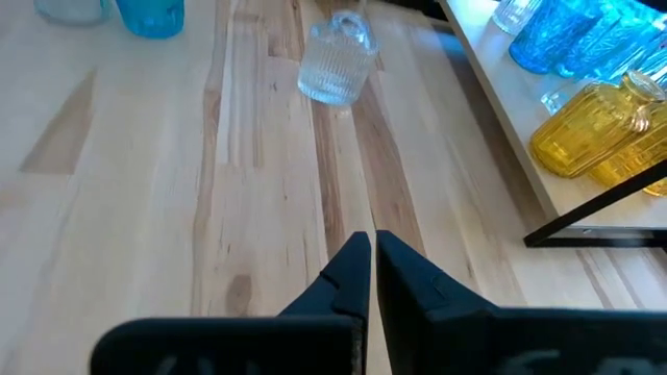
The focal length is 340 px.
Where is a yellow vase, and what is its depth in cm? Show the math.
Pixel: (598, 124)
Opposite edges: (575, 97), (619, 148)
Span in pixels = √((619 - 575)² + (148 - 97)²) = 67 px
Real span ≈ 6.0 cm
Distance = focal length × real span / span in pixels = 340 × 6.0 / 67 = 30.4 cm
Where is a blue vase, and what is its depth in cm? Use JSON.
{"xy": [566, 19], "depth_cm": 39.5}
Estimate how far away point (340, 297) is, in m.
0.063
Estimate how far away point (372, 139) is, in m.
0.349
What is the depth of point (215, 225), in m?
0.249
